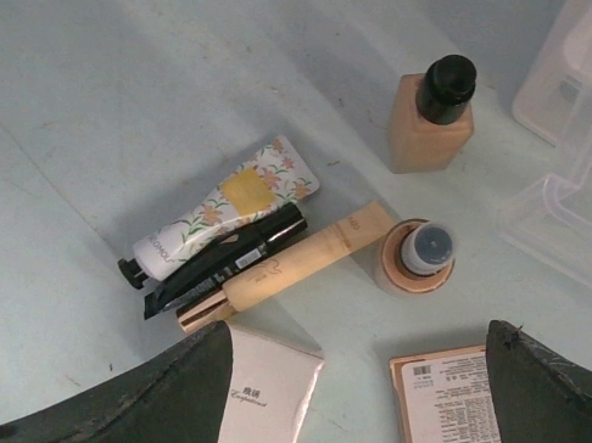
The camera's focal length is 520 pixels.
To bring the square beige bottle into line with the stationary gripper, toward which side of the picture should it be moved?
Answer: Left.
which way should the black cap @ (448,84) move sideways to be horizontally centered in the image? one word please.
Answer: Left.
